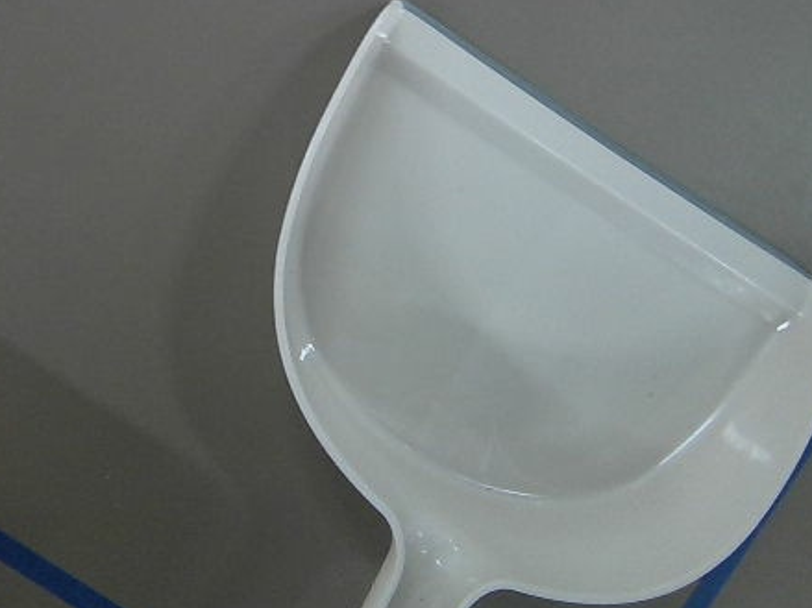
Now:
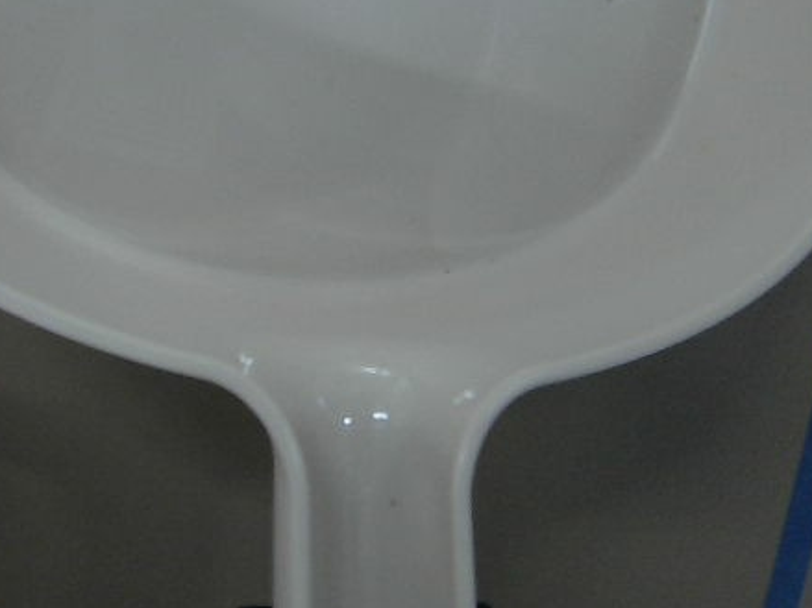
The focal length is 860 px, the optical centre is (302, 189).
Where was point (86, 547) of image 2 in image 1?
[238, 534]
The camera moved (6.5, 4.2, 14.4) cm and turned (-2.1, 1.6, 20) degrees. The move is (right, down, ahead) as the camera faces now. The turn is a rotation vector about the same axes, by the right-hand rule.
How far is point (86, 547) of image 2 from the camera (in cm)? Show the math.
Same point in image 1: (238, 534)
Lens distortion: small
With the camera's turn undone = (238, 534) rotated by (2.1, -1.6, -20) degrees = (330, 504)
Shift in x = 330 - 86 = 244 px
Pixels from centre = 330 - 302 = 28 px
Depth = (focal length * move right - pixels from centre * move ahead) / shift = (860 * 6.5 - 28 * 14.4) / 244 = (5590 - 403.2) / 244 = 5186.8 / 244 = 21.3 cm
